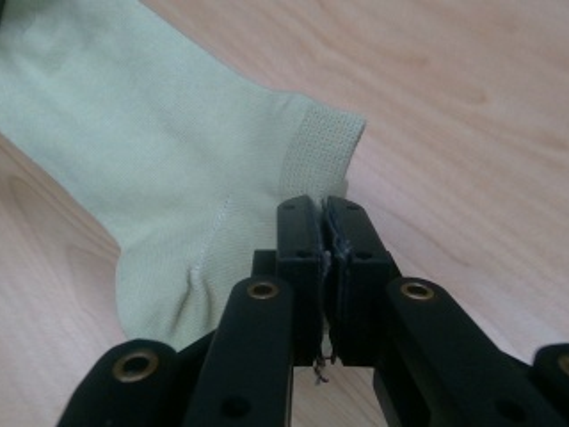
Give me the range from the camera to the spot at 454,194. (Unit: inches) About 7.9 inches from the camera.
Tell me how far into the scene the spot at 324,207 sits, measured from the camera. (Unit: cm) That's 10.7 centimetres.
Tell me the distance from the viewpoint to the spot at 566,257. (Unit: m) Estimated at 0.185 metres.
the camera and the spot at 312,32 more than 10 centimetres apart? Yes.
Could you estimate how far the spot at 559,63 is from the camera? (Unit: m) The depth is 0.239 metres.
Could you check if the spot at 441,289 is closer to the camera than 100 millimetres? Yes.
